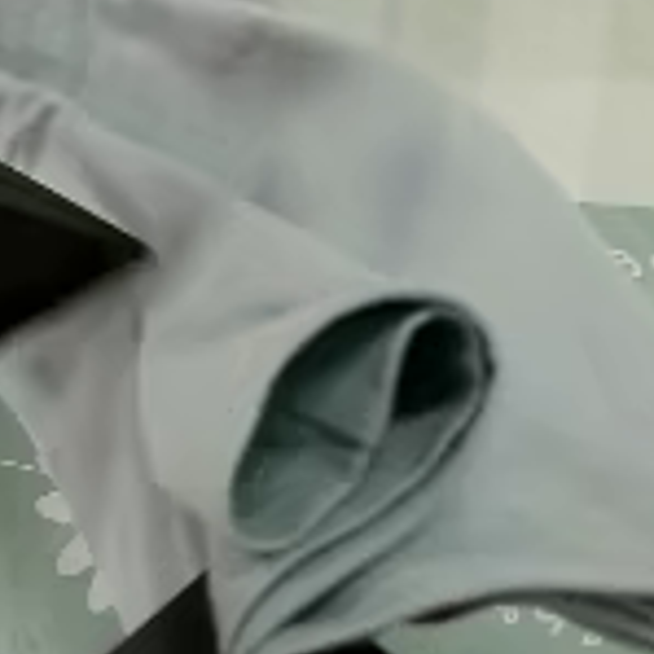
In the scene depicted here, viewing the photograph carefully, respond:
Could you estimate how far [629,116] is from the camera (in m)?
0.365

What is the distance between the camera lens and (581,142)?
37.0cm

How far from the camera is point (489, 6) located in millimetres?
378

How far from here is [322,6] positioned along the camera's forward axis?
400mm
